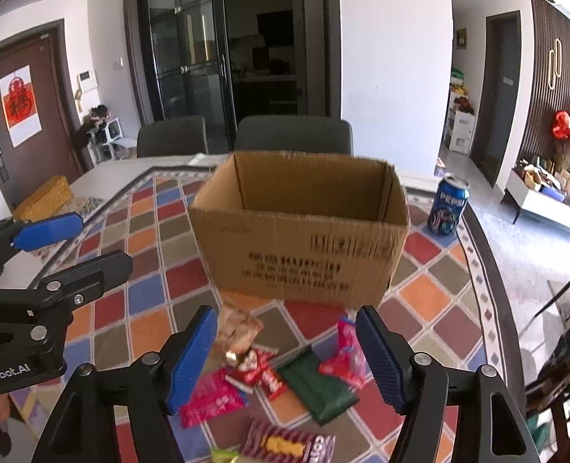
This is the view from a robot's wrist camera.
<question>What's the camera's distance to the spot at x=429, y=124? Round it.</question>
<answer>approximately 113 cm</answer>
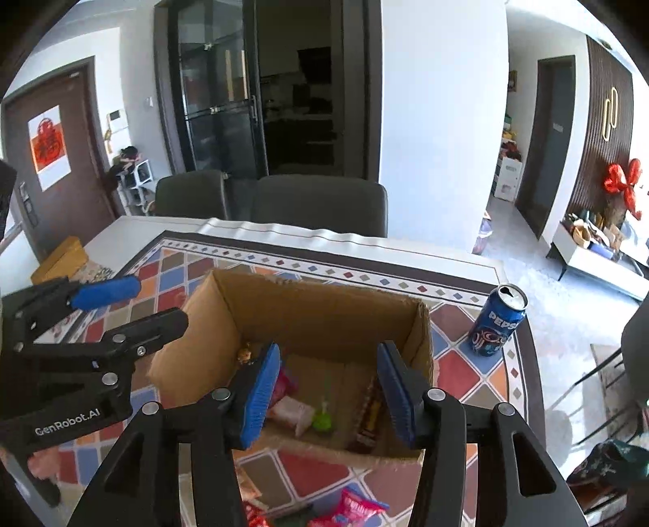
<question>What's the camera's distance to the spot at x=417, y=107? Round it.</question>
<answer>approximately 90 cm</answer>
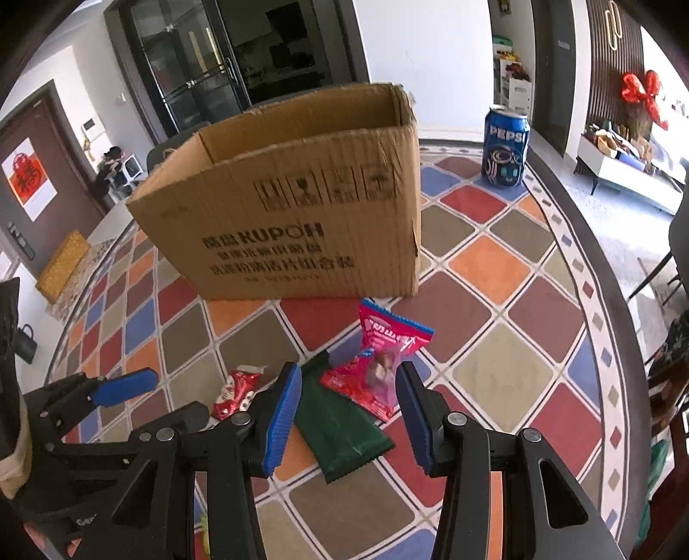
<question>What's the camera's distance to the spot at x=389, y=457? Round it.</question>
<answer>approximately 16 cm</answer>
